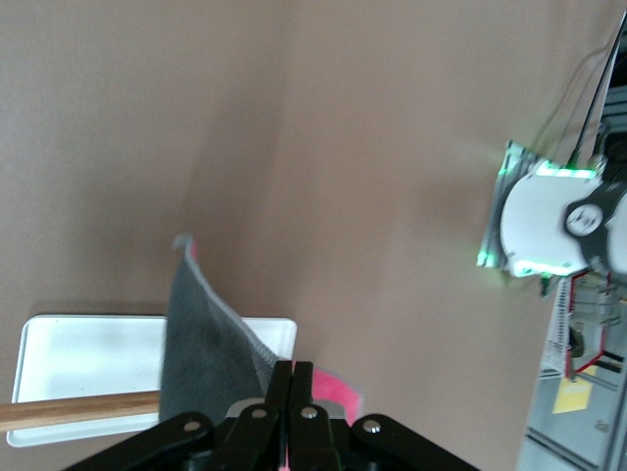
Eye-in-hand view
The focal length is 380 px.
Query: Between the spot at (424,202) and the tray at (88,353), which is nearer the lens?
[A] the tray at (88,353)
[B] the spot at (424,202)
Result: A
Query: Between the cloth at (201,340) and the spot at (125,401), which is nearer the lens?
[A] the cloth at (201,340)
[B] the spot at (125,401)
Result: A
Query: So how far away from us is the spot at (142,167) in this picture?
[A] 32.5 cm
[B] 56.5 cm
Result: A
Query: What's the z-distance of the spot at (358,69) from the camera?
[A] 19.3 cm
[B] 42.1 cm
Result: B
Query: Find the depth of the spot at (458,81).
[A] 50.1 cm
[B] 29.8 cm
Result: A
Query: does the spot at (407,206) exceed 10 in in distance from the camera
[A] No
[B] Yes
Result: B
